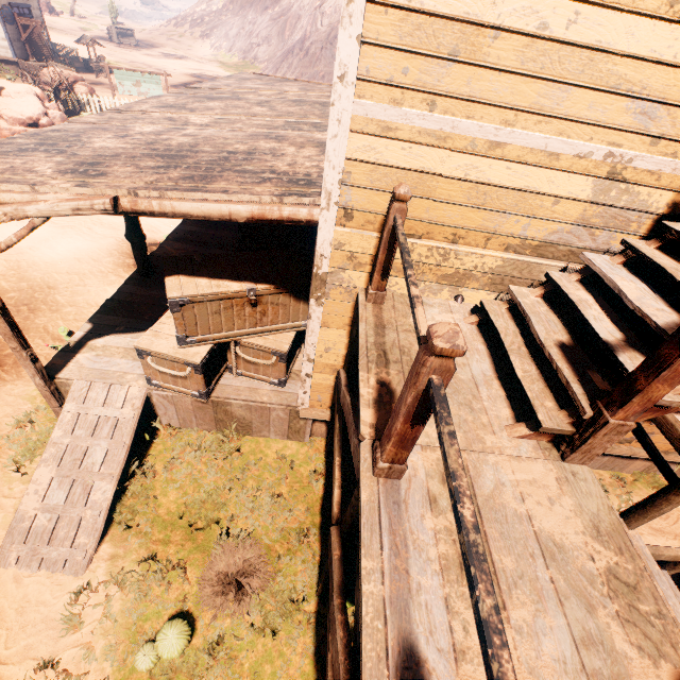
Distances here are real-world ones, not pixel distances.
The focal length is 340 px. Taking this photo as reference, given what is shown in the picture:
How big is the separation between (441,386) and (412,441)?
551 millimetres

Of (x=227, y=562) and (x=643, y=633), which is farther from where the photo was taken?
(x=227, y=562)

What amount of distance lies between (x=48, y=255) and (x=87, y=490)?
742cm

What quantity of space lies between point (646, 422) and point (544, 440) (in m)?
4.29

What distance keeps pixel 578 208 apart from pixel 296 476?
5115mm

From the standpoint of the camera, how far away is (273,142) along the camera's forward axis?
15.9 ft

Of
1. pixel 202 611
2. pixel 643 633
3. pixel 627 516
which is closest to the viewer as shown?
pixel 643 633

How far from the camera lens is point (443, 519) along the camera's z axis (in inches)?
80.0

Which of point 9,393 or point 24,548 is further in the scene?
point 9,393

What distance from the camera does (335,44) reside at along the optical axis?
38.8 metres

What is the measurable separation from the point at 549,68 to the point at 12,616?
24.6 feet

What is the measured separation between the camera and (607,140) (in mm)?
2836

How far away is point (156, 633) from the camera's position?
12.9 feet

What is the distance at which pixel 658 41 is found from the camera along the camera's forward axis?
242 cm

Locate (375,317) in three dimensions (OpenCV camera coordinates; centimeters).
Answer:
(36, -23, 343)

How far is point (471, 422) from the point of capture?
261cm

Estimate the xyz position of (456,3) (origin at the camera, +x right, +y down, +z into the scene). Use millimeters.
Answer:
(797, -2303, 2328)

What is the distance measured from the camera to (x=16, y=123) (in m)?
12.6

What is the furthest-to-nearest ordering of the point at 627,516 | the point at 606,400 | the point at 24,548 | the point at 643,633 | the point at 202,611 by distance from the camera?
the point at 24,548, the point at 202,611, the point at 627,516, the point at 606,400, the point at 643,633

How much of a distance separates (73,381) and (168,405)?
137 cm

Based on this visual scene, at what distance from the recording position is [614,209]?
3209 mm

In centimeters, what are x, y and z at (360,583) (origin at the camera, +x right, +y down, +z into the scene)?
(11, 126, 175)

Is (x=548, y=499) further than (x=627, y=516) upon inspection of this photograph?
No
